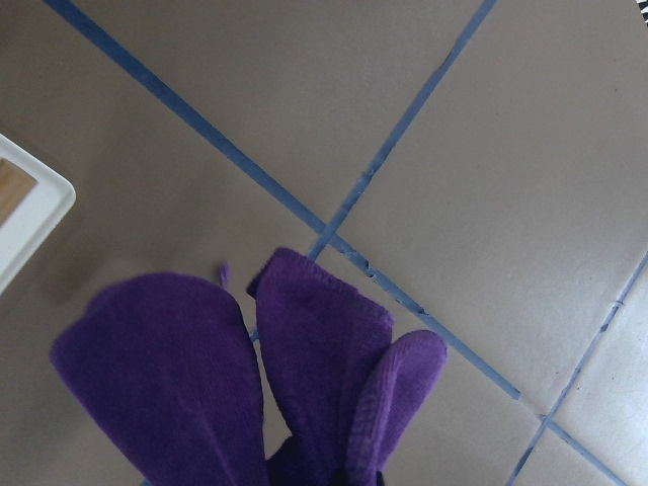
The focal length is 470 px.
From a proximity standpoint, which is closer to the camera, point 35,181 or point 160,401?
point 160,401

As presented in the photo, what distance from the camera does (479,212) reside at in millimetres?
445

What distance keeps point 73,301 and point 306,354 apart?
0.603 feet

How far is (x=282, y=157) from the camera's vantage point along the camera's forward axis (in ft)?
1.121

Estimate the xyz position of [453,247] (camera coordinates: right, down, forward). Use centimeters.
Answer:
(12.0, 0.2, 43.9)

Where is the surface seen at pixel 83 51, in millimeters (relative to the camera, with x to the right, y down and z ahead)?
(-139, -112, 271)

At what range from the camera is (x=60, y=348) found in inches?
8.36

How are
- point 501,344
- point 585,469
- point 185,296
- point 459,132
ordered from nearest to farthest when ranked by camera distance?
1. point 185,296
2. point 459,132
3. point 501,344
4. point 585,469

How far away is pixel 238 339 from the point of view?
21.3cm

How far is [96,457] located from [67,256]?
0.143 m

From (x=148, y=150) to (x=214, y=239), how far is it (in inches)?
2.87

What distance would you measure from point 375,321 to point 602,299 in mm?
484

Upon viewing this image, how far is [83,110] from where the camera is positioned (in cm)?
27.7

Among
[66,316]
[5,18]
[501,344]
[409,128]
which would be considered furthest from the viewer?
[501,344]

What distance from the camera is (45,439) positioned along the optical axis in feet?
1.000

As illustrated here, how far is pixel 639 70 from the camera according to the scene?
20.30 inches

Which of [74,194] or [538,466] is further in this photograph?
[538,466]

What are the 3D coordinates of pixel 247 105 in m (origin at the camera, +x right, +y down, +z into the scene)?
(-0.053, -0.096, 0.322)

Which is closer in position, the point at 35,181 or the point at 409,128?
the point at 35,181

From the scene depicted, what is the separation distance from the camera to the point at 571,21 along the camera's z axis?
0.451 m

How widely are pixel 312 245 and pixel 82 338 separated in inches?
7.55

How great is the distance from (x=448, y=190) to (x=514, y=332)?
0.189 meters

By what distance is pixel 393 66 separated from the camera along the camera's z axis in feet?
1.212
